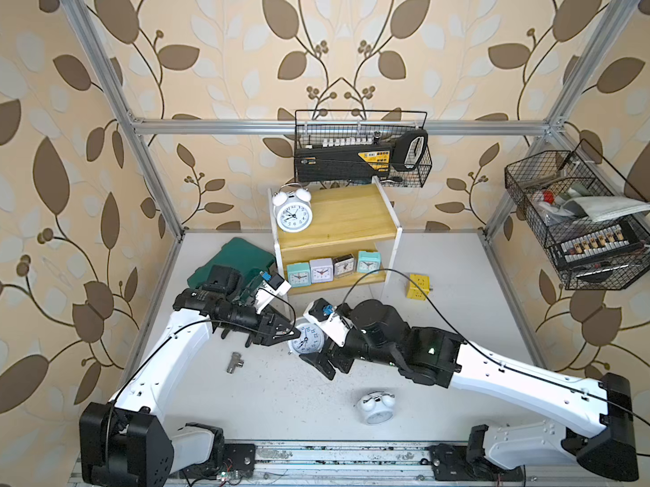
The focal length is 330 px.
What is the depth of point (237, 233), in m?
1.267
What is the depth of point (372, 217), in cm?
79.6
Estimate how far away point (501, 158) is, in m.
1.023
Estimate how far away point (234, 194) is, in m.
1.142
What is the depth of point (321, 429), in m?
0.807
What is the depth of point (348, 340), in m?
0.591
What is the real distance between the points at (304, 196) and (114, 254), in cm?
56.3
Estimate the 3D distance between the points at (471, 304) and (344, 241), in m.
0.545
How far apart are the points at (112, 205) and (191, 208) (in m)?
0.320
